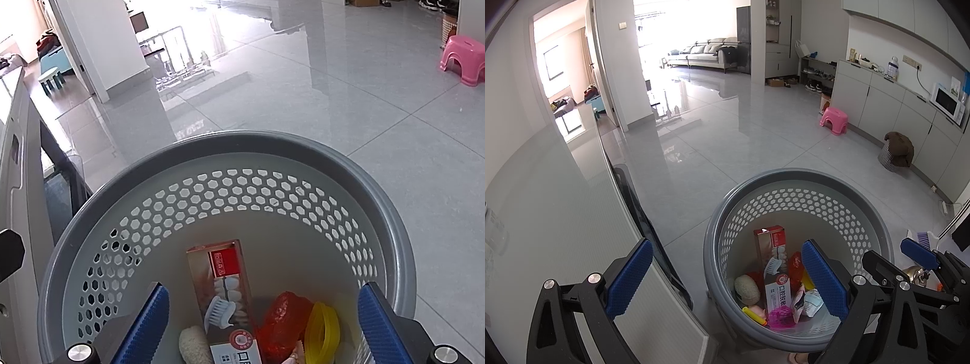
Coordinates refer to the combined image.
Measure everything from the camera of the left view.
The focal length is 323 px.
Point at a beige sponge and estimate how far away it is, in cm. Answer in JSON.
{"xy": [196, 351], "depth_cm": 33.9}
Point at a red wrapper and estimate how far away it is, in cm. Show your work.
Location: (285, 322)
Edges: (263, 320), (301, 341)
Size in pixels = sqrt((301 - 263)**2 + (341 - 320)**2) = 43 px
Physical size ~ 4.7 cm
Depth = focal length * physical size / size in pixels = 323 * 4.7 / 43 = 35.3 cm
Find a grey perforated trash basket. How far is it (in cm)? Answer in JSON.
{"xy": [392, 218], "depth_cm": 18.7}
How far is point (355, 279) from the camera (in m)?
0.26
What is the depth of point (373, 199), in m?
0.20
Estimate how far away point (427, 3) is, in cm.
251.0
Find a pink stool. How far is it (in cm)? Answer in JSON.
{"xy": [466, 58], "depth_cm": 144.2}
